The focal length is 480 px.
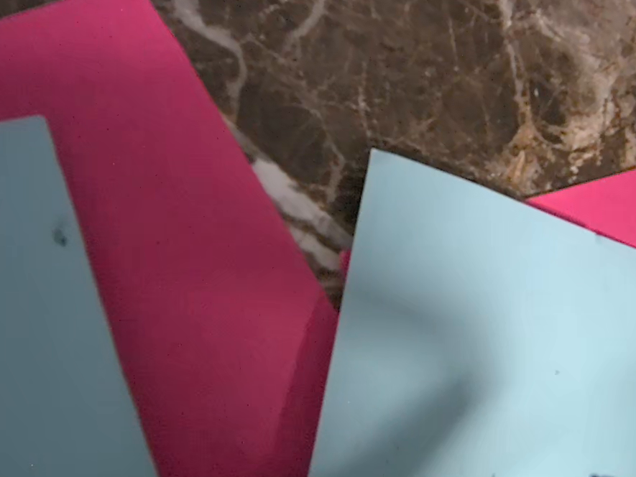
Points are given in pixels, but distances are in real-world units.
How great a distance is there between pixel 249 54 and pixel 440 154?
49 millimetres

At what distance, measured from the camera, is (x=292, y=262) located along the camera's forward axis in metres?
0.107

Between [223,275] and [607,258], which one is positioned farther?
[607,258]

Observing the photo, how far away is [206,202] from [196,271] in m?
0.013

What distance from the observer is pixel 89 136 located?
0.329 ft

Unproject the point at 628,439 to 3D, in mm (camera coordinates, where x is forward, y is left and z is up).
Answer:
(127, -91, -56)

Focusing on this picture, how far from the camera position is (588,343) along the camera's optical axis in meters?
0.127

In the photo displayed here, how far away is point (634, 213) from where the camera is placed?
13.5 centimetres

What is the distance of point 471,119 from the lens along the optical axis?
12.3 centimetres

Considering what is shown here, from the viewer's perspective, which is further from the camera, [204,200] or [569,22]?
[569,22]

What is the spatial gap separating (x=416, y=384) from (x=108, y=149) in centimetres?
7.8

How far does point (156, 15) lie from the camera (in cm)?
10.5

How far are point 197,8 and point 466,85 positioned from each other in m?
0.066

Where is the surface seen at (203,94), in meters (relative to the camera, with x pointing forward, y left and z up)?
(0.106, 0.022, 0.027)

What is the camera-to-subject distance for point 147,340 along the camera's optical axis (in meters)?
0.099

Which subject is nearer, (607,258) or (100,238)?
(100,238)

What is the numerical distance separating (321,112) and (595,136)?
8.7 cm

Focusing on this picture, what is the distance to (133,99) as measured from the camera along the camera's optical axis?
10.2 centimetres

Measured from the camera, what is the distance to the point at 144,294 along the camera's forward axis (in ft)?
0.327

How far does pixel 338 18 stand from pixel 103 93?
0.170 ft

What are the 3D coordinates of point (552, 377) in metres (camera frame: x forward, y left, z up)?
(0.123, -0.064, -0.036)
